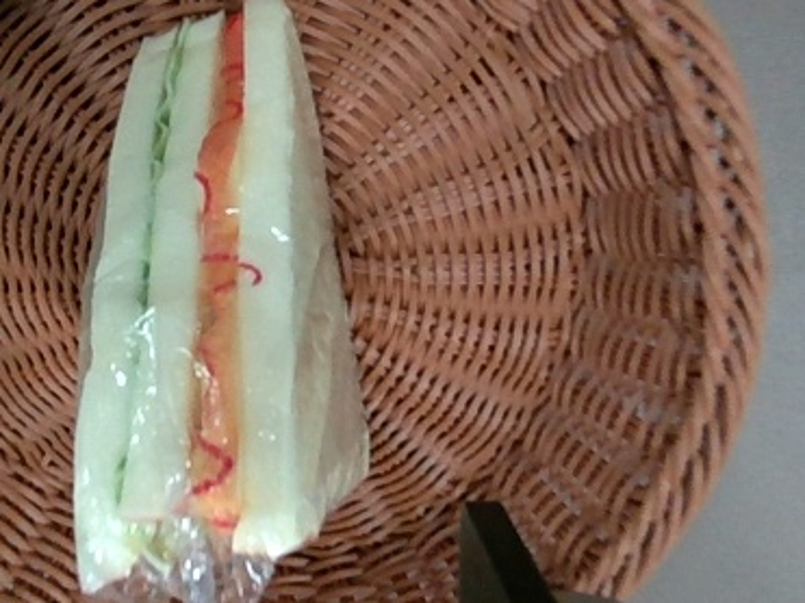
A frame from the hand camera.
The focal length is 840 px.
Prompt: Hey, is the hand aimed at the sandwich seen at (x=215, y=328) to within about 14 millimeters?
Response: nope

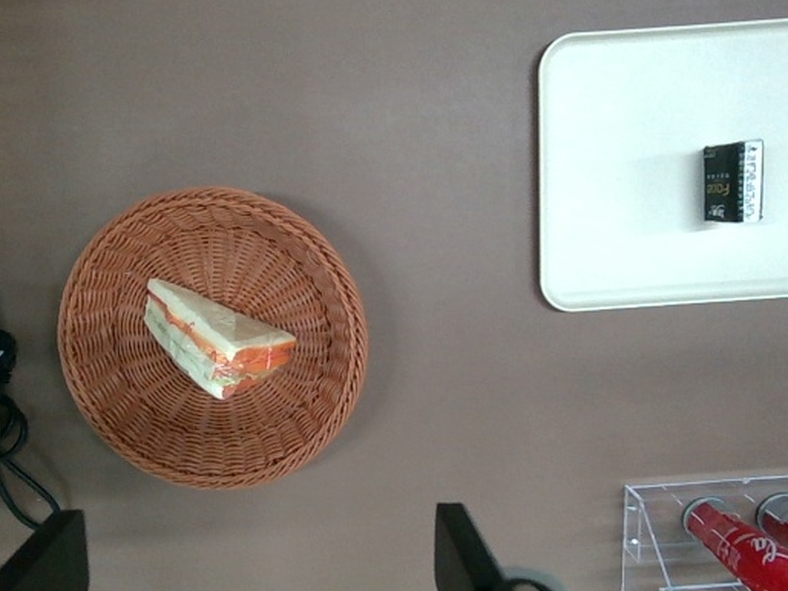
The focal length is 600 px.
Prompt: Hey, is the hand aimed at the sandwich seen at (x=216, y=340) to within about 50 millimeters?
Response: nope

